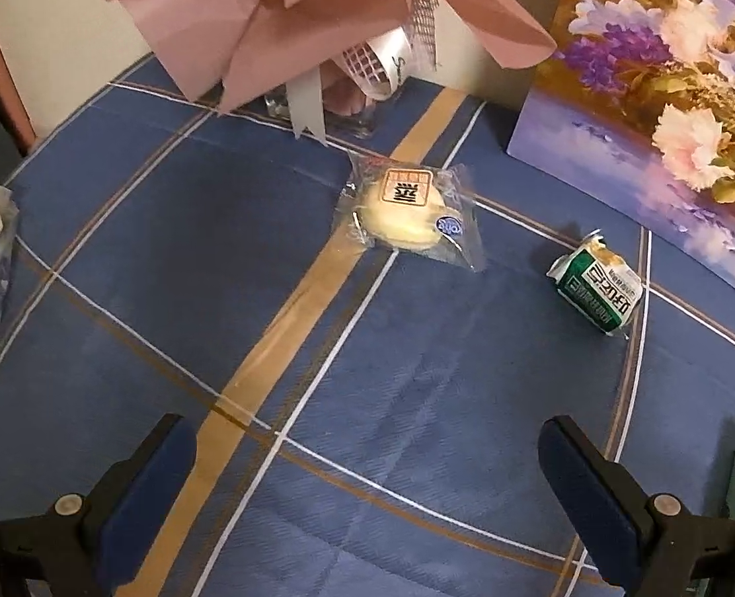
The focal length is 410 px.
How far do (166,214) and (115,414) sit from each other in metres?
0.16

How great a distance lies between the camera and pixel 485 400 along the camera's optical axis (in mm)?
236

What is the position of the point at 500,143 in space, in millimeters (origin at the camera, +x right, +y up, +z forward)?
(128, 148, 355)

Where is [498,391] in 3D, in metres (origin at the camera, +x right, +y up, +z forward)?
(0.082, -0.058, 0.240)

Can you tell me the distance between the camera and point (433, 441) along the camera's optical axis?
0.22 metres

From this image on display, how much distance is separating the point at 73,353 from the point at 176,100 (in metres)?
0.29

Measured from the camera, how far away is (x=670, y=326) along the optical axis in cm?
26.7

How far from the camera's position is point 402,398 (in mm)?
235

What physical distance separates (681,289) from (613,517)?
32.3cm

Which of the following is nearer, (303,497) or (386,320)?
(303,497)

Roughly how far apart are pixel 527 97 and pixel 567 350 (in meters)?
0.21

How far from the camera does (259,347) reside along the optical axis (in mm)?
246

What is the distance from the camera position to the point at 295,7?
0.660 feet

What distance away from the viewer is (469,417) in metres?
0.23

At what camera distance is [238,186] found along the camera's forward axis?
1.020 feet

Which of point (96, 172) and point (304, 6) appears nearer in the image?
point (304, 6)

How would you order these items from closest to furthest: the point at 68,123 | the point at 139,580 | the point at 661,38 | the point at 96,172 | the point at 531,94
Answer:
the point at 139,580, the point at 661,38, the point at 531,94, the point at 96,172, the point at 68,123

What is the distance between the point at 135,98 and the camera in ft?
1.25

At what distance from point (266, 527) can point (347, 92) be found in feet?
1.08

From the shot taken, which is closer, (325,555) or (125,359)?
(325,555)

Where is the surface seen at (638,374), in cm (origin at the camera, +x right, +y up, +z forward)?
(19.9, -5.5, 24.6)

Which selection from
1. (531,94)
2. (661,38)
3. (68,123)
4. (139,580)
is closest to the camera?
(139,580)

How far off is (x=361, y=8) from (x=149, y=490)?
0.22 m
